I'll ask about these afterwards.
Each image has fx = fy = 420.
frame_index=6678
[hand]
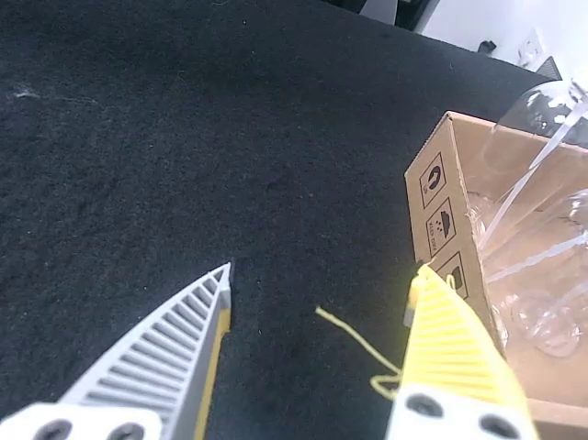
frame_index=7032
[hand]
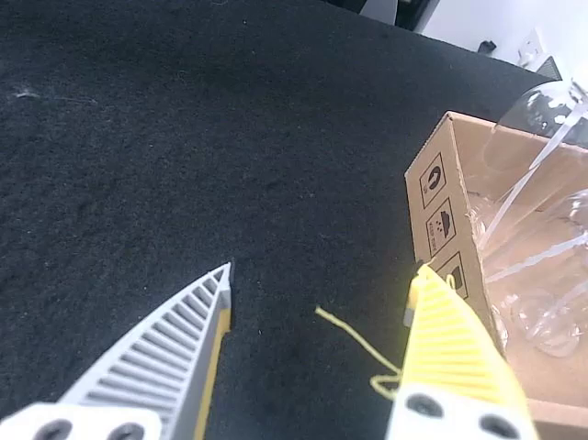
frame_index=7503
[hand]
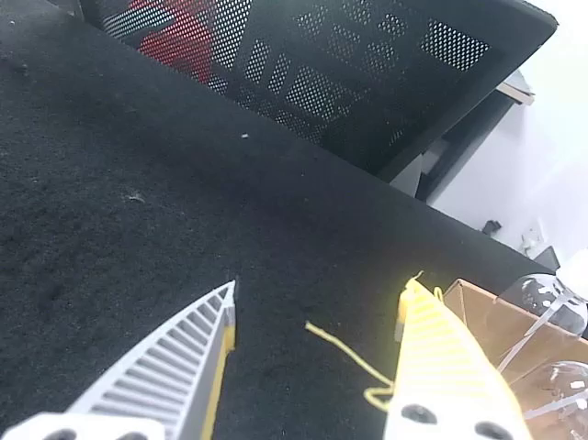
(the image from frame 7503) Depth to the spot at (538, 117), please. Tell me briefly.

Roughly 1662 mm.

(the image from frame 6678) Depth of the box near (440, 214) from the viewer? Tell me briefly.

Approximately 212 mm.

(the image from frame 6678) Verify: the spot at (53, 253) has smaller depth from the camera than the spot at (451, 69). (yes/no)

Yes

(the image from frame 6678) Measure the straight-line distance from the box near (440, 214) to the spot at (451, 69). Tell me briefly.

That's roughly 213 mm.

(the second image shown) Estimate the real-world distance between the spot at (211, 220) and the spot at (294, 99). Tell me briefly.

Roughly 122 mm.

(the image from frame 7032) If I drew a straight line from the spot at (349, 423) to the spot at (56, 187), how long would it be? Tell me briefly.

About 179 mm, straight-line.

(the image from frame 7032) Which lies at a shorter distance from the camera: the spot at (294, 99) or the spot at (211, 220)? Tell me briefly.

the spot at (211, 220)

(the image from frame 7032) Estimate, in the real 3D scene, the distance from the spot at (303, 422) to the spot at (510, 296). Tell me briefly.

Around 137 mm.

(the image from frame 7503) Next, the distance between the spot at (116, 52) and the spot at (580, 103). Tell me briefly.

roughly 1688 mm

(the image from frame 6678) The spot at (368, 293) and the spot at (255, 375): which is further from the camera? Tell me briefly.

the spot at (368, 293)

